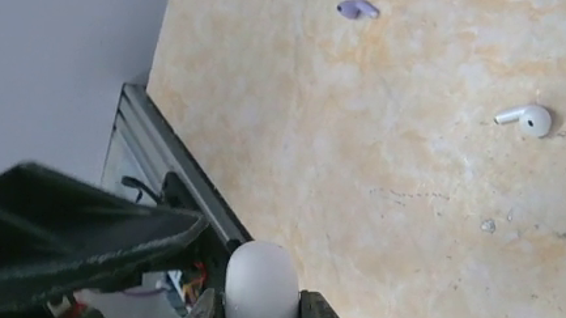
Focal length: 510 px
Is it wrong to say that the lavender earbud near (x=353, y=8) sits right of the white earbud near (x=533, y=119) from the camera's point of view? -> Yes.
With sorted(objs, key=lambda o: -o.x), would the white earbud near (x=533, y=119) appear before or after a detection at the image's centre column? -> Before.
